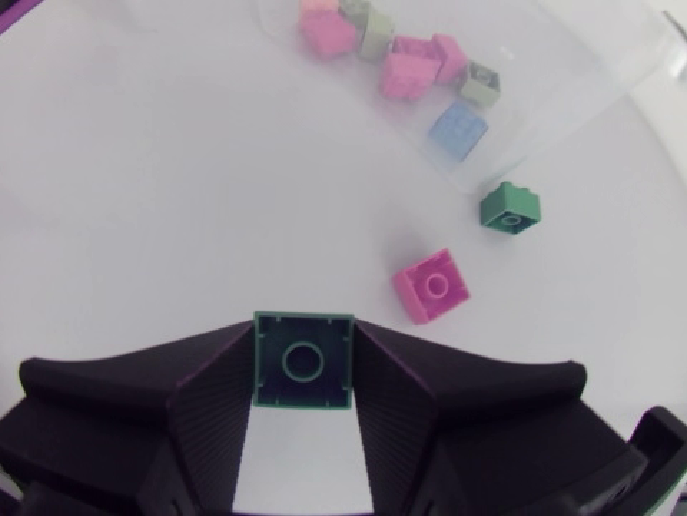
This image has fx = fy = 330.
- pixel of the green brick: (x=302, y=363)
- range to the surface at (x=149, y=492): 1.1 inches
